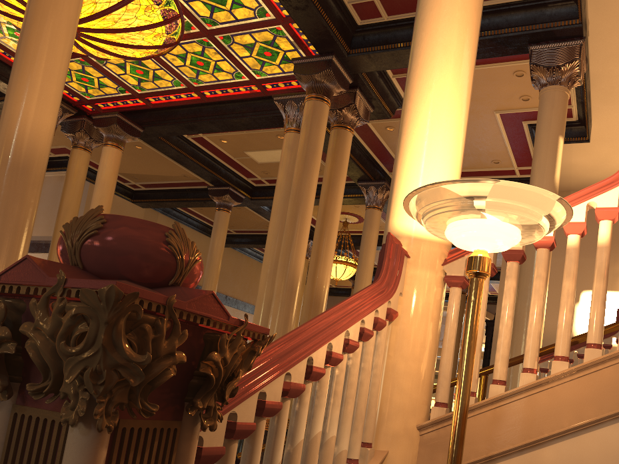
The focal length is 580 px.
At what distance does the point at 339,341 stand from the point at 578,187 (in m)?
11.4

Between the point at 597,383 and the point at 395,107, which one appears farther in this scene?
the point at 395,107

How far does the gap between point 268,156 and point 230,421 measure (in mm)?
11614

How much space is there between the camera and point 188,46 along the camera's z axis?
9.48 m

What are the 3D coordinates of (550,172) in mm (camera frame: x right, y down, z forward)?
(2860, -722, 6913)

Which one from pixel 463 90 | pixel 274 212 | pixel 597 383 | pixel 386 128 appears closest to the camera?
pixel 597 383

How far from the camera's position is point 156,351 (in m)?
1.07

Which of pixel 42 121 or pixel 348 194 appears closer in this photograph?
pixel 42 121

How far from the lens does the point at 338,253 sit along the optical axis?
19.2 metres

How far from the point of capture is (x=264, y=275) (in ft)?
29.5

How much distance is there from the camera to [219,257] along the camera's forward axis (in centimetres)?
1410

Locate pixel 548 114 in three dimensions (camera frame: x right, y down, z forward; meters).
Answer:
(2.89, -1.43, 7.14)

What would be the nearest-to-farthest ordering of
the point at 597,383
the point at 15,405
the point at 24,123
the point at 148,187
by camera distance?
the point at 15,405, the point at 597,383, the point at 24,123, the point at 148,187

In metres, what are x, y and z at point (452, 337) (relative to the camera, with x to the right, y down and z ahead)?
(0.69, 0.49, 2.67)

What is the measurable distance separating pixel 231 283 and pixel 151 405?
1996 centimetres

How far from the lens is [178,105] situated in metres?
11.3

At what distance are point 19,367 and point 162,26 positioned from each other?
26.6 ft

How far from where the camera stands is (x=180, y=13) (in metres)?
8.54

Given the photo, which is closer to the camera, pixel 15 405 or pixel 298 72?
pixel 15 405

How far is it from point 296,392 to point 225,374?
2.15 ft

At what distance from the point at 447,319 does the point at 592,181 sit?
10.4 metres

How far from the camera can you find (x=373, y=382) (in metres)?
2.51

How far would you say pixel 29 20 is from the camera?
4.79 m
